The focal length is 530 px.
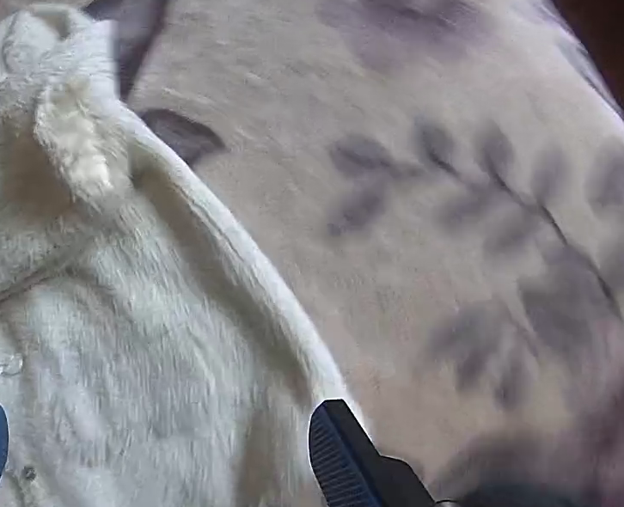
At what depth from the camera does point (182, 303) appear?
1.303 ft

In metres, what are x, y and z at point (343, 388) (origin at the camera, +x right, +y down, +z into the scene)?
(0.025, 0.098, 0.384)

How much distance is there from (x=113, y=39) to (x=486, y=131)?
32.1 cm

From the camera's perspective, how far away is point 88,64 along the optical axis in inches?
14.99

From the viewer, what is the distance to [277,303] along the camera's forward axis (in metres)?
0.379

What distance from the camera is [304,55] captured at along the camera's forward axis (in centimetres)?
40.1

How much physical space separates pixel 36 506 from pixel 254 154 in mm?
360

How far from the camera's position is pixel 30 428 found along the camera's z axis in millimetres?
401

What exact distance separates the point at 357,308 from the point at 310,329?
40 millimetres

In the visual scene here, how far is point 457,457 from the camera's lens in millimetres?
383

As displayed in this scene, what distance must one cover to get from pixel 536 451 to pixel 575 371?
2.65 inches

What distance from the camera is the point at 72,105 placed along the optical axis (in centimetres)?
36.9

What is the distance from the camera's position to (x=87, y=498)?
0.389 metres

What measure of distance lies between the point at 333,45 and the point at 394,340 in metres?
0.228

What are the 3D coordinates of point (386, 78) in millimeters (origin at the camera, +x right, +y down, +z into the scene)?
(61, -131, 393)

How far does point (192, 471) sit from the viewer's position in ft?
1.274

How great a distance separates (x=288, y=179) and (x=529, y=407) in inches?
10.07

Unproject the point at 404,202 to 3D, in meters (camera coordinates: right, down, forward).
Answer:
(0.069, -0.037, 0.391)
